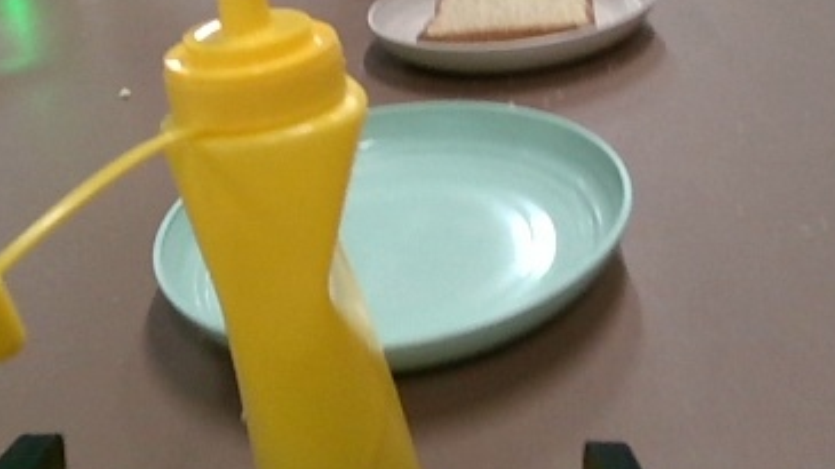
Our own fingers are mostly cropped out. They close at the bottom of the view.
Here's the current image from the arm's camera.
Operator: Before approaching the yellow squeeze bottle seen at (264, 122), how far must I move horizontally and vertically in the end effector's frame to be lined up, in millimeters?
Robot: Left 14 millimeters; up 61 millimeters
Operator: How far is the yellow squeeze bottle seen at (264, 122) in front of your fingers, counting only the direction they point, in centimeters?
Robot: 1.8 centimeters
